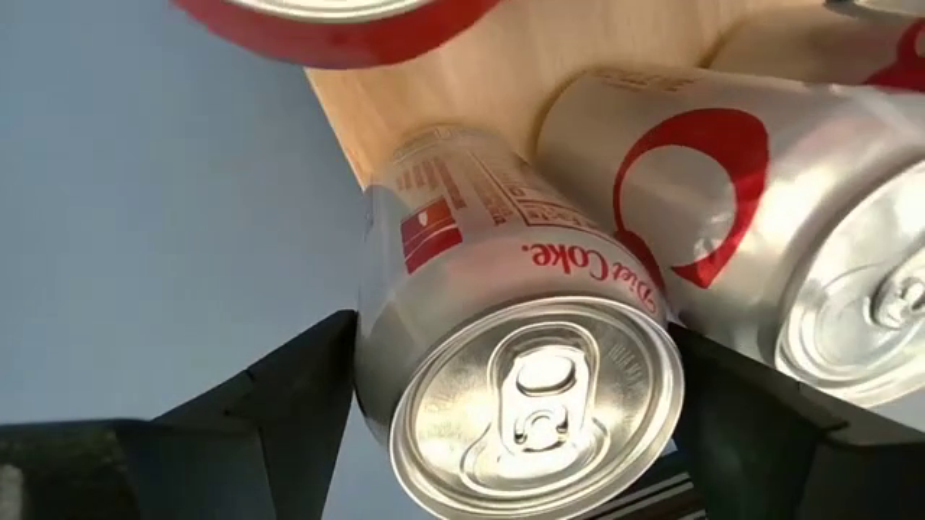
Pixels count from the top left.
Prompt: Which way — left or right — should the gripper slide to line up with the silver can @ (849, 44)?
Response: right

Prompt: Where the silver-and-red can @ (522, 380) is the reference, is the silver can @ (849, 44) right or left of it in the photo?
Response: right

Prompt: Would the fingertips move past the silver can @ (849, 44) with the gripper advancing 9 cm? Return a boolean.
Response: true

